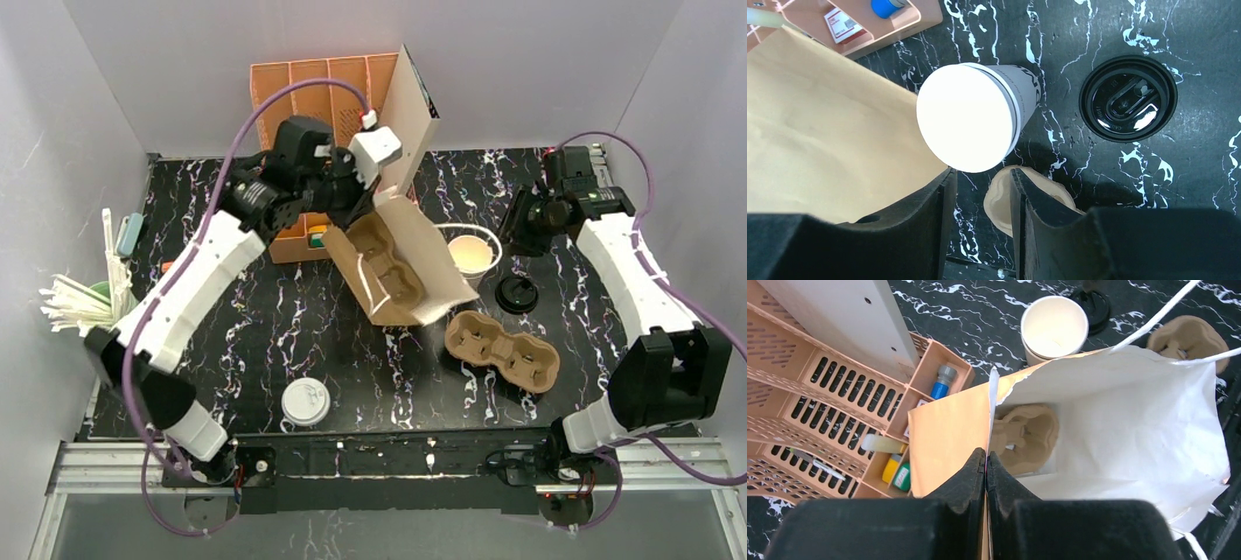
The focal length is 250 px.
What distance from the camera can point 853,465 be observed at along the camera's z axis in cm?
44.0

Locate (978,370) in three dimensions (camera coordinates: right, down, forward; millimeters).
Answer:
(-22, -98, 474)

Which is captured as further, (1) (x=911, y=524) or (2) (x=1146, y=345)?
(2) (x=1146, y=345)

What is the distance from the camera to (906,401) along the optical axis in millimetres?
404

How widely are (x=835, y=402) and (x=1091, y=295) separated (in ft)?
1.672

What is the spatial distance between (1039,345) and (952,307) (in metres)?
0.248

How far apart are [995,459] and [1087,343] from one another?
0.410 metres

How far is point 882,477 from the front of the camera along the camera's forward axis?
0.413 metres

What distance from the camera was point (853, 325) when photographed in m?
0.355

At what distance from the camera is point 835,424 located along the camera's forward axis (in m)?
0.488

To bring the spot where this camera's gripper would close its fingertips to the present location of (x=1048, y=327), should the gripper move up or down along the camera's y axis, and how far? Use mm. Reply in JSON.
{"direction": "up", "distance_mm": 146}

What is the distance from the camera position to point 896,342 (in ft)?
1.151

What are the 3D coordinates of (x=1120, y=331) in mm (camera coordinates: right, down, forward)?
(239, -166, 454)

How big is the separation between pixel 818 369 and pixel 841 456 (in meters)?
0.193

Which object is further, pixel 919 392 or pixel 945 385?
pixel 945 385

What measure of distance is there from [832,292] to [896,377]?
175mm

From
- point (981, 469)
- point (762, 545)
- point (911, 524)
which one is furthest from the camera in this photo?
point (762, 545)

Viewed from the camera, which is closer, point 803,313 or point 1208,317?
point 803,313

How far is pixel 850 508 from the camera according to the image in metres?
0.032

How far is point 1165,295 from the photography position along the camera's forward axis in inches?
17.83

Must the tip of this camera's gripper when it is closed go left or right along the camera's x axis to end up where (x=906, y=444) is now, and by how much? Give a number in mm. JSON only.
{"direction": "left", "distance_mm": 134}

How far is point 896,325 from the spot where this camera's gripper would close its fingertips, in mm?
250

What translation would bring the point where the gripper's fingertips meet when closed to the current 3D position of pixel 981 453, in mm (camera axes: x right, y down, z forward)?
(-2, -2, -17)

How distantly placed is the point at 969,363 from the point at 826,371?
29.3 centimetres

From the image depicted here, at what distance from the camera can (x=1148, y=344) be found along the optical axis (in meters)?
0.401

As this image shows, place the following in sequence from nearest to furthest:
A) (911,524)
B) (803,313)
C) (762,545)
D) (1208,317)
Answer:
1. (911,524)
2. (803,313)
3. (1208,317)
4. (762,545)

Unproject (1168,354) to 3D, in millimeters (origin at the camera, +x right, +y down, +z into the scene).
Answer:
(310, -118, 431)
